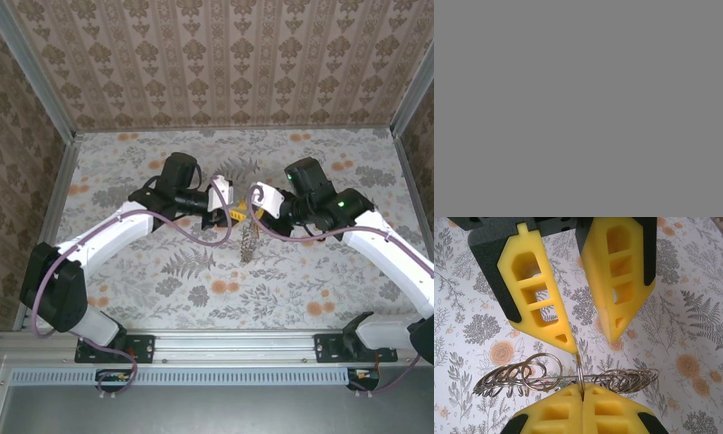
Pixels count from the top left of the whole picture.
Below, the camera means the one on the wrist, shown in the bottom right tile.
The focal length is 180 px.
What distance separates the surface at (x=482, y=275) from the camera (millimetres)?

350 mm.

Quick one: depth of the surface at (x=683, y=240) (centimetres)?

43.9 cm.

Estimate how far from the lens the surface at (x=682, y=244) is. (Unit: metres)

0.434 m.

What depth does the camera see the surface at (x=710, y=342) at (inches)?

13.9 in.

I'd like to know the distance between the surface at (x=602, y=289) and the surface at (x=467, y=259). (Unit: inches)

15.1 in.

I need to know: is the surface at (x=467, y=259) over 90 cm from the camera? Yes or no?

No.

